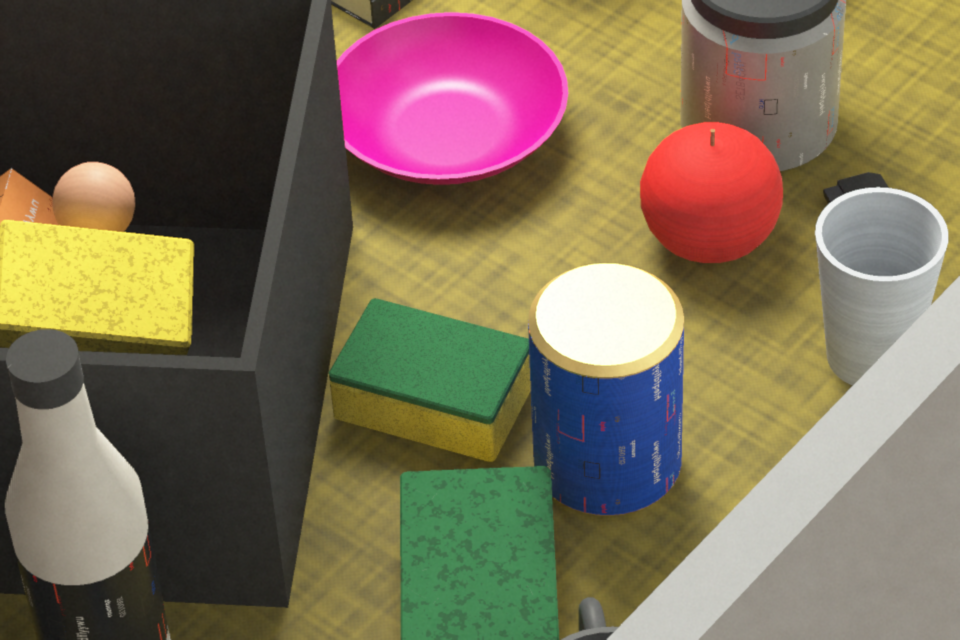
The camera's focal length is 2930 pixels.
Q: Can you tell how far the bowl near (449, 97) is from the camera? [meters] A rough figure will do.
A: approx. 1.7 m
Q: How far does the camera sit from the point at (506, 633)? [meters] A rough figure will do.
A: approx. 1.4 m
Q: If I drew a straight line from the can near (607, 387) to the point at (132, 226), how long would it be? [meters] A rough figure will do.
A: approx. 0.3 m
